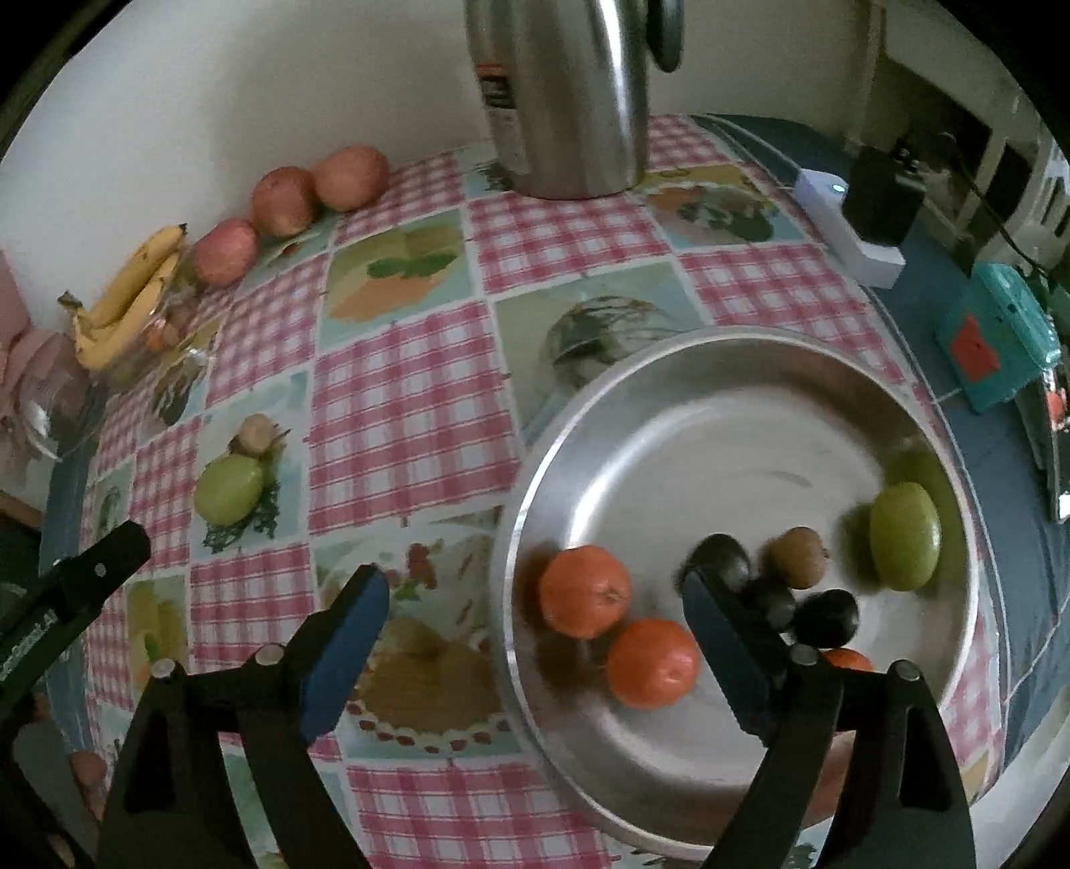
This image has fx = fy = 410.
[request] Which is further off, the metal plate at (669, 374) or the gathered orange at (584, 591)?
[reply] The metal plate is further.
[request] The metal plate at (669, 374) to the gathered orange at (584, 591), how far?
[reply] I get 3.9 inches.
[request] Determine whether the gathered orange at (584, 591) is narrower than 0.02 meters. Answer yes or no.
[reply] No
